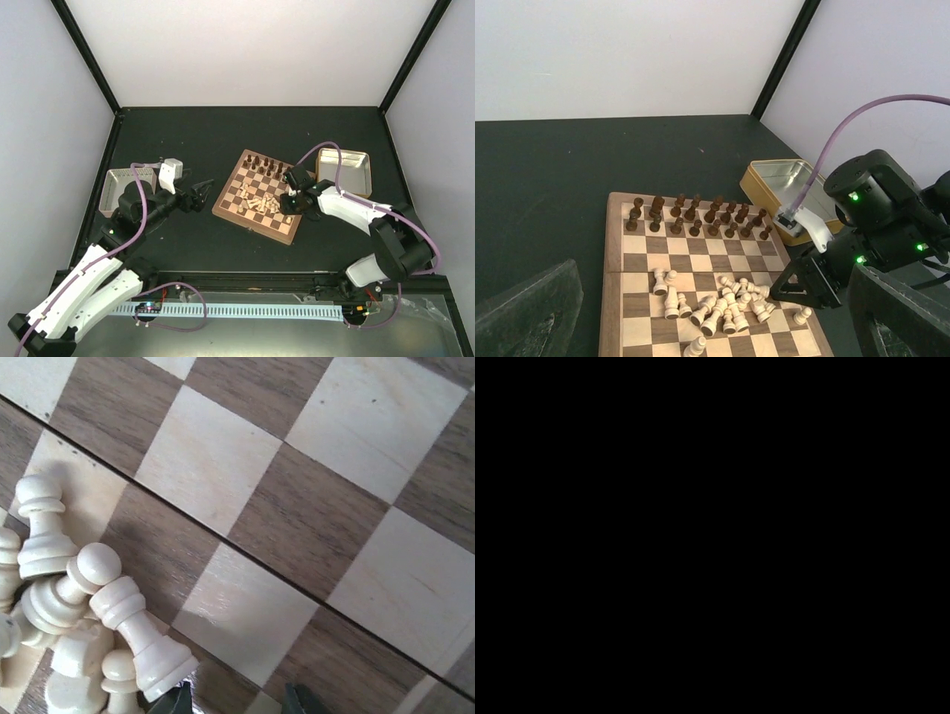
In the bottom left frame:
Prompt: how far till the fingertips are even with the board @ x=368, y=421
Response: 21 millimeters from the fingertips.

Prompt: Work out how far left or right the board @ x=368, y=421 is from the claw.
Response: That's 30 millimeters to the right.

